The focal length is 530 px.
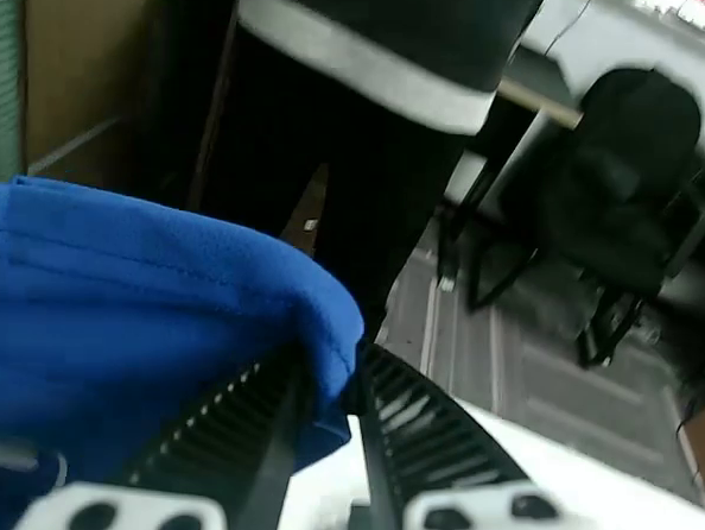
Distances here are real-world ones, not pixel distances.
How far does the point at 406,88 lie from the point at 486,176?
4.114 ft

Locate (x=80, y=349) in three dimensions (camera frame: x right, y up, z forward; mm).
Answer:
(-74, -23, 148)

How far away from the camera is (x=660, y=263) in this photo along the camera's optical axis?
161.9 cm

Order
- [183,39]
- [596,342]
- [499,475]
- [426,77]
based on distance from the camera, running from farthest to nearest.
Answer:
[596,342] > [183,39] > [426,77] > [499,475]

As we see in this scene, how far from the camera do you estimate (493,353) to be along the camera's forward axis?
1.591 meters

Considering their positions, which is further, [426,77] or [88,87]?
[88,87]

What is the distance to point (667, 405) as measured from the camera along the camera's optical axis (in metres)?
1.735

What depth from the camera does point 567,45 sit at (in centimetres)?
171.5

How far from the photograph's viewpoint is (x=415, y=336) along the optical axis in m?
1.520

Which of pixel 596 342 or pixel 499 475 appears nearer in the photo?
pixel 499 475

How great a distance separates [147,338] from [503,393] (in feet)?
4.795

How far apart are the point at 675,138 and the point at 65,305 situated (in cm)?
184.4

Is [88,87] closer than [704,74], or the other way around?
[88,87]

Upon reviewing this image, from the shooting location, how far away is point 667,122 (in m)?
1.598

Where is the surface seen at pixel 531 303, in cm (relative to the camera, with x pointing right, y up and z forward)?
(62.3, -13.5, 185.6)

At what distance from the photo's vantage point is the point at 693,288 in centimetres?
195.7

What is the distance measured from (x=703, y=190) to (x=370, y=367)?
6.234 ft

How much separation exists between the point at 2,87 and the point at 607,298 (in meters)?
1.835

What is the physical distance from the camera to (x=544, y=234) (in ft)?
5.055

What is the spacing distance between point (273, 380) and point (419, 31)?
22.07 inches

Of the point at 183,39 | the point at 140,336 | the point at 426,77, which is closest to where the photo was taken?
the point at 140,336

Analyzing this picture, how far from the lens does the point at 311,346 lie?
131mm

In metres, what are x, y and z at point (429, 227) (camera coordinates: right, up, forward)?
(0.283, 0.138, 1.969)
